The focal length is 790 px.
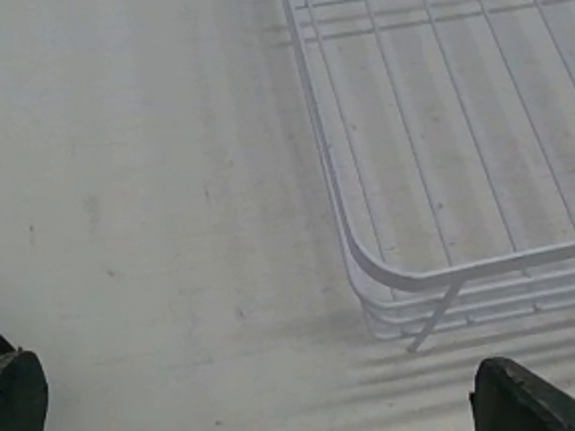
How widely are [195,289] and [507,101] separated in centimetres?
19.4

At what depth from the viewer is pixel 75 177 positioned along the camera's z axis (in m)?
0.401

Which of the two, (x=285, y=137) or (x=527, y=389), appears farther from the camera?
(x=285, y=137)

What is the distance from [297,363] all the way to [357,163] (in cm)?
11.2

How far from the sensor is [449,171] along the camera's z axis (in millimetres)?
399

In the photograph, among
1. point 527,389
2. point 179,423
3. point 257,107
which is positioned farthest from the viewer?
point 257,107

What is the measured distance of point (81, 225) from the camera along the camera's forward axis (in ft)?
1.263

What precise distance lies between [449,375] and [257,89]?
0.606 feet

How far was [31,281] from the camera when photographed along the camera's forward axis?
36.9cm

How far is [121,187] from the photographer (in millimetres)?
397

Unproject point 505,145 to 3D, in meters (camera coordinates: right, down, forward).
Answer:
(0.112, -0.035, 0.408)

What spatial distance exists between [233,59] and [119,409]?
204 mm

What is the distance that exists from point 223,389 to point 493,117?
20.2cm

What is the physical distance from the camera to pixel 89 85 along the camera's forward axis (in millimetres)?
432

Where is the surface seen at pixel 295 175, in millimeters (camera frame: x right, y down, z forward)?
(4, -19, 399)

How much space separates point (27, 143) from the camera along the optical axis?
1.351 ft

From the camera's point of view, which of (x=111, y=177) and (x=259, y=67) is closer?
(x=111, y=177)

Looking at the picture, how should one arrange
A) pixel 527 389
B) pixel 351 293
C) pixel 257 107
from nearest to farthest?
pixel 527 389, pixel 351 293, pixel 257 107

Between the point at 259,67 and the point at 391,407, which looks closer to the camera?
the point at 391,407

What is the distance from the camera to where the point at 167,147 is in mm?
409

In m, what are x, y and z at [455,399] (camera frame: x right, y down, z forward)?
(0.073, 0.080, 0.337)

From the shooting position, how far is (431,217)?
38.5 centimetres
